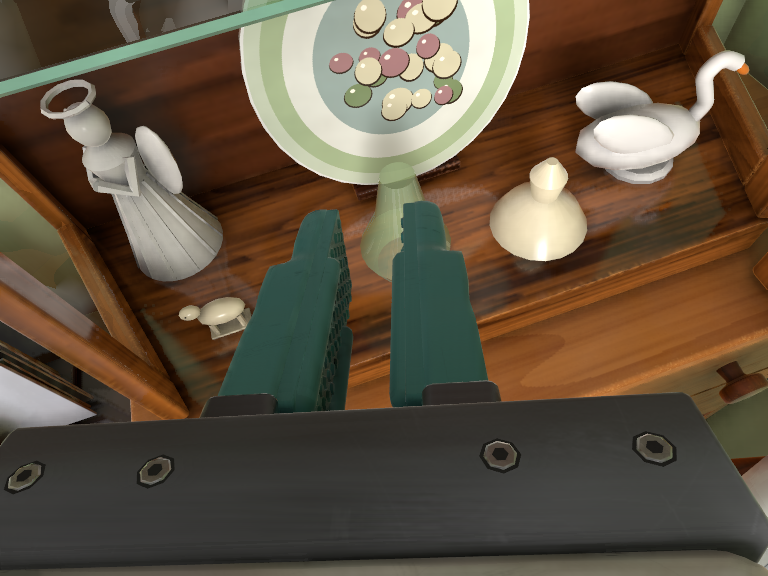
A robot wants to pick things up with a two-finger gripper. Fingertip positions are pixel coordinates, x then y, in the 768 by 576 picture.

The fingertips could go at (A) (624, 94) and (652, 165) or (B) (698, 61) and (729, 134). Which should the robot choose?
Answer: A

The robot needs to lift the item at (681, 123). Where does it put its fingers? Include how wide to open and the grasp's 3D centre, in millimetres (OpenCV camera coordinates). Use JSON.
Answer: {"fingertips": [[674, 94], [745, 86]], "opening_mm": 52, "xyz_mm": [252, -153, 388]}

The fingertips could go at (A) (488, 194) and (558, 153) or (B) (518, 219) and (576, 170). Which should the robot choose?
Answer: B

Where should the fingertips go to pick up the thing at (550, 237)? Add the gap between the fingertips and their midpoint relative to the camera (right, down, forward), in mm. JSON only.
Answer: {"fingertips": [[504, 174], [591, 193]], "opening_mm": 67, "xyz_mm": [128, -81, 391]}

